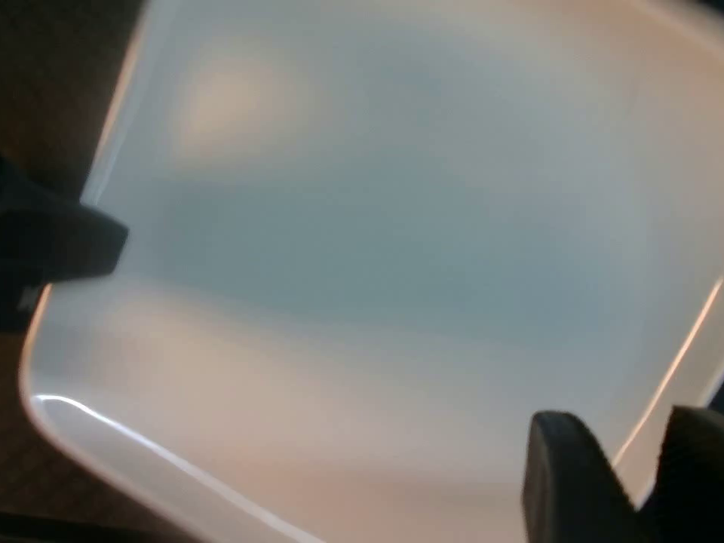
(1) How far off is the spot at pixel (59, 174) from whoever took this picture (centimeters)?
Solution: 28.0 cm
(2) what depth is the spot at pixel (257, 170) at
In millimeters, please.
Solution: 278 mm
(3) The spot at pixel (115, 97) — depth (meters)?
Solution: 0.280 m
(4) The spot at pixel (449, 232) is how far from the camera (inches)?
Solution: 10.9 in
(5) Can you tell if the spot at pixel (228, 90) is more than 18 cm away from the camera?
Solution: Yes
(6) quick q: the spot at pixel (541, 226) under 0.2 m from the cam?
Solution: No
